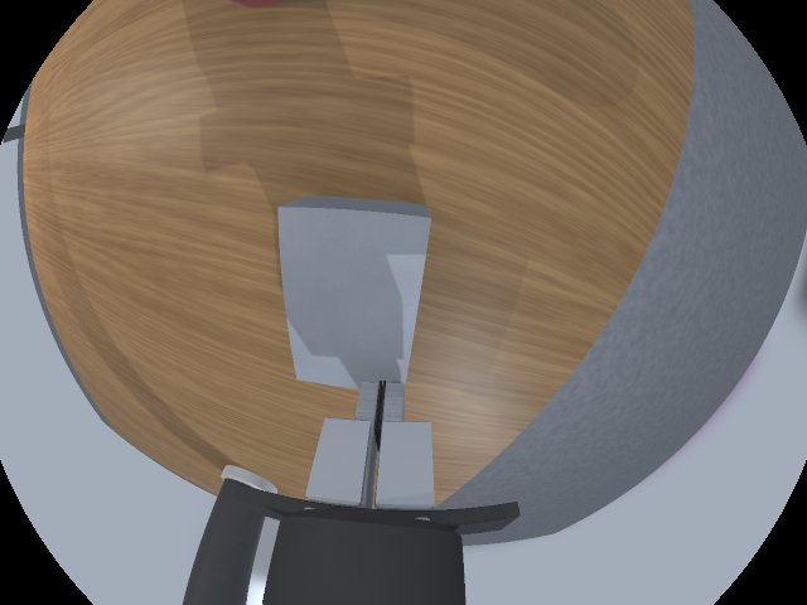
How far ahead, along the approach direction, is point 300,192 from the gripper fingers, in centimeters? Digits only.
3.9
How far must the fingertips go to be at the block, in centimeters? Digits only.
5.8
How far sideways must you move the gripper to be aligned with point 510,25, in centimeters? Digits only. Positive means right.
5.9
Robot, how far forward along the gripper's pointing direction is point 218,165 from your fingertips, in centimeters? Digits only.
4.0
